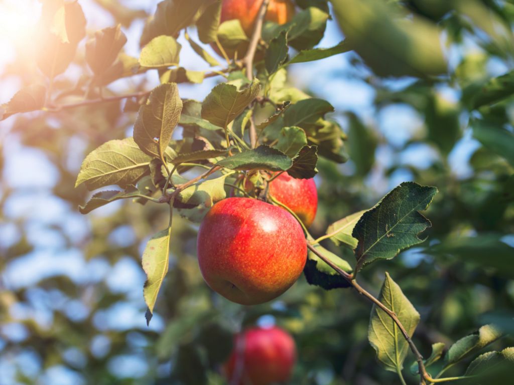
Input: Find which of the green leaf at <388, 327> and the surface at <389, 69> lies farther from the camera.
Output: the green leaf at <388, 327>
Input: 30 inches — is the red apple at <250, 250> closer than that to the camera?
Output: yes
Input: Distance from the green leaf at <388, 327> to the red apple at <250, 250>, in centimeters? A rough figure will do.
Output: 12 centimeters
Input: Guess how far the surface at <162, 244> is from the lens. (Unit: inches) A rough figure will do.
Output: 21 inches
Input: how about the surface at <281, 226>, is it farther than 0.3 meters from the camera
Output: yes
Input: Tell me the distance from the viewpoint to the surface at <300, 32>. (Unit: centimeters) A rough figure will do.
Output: 66 centimeters
